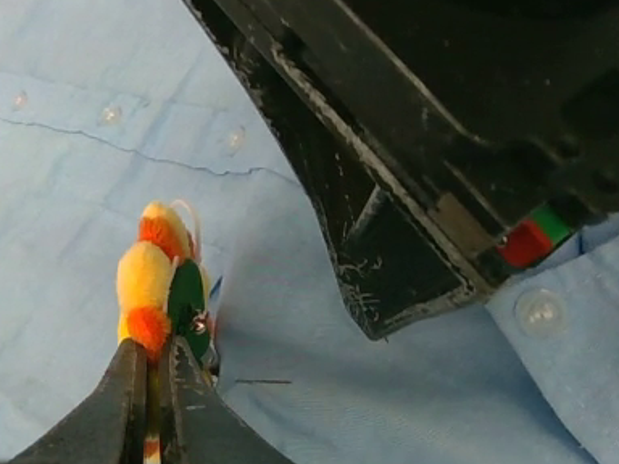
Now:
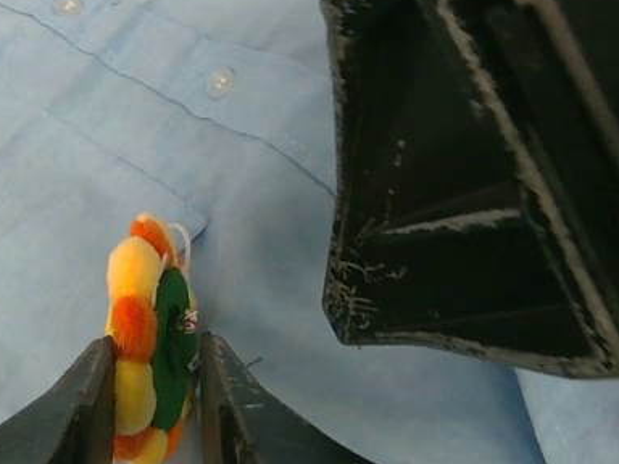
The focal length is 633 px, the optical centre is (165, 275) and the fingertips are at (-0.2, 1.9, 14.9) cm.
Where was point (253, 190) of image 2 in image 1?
[266, 219]
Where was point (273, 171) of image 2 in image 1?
[279, 197]
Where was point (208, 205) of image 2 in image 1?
[232, 243]
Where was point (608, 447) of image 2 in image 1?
out of view
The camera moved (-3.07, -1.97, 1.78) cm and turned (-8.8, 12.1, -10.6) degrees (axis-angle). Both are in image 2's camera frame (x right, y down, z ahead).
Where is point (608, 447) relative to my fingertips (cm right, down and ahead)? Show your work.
Same point in image 1: out of view, so can't triangulate
Depth by eye ≈ 14.2 cm
Right of the camera ≈ 10.1 cm
Down from the camera ≈ 3.9 cm
Offset = (right, down, depth) - fingertips = (10.1, 3.9, 14.2) - (-0.2, 1.9, 14.9) = (10.3, 2.0, -0.7) cm
Between the fingers? no
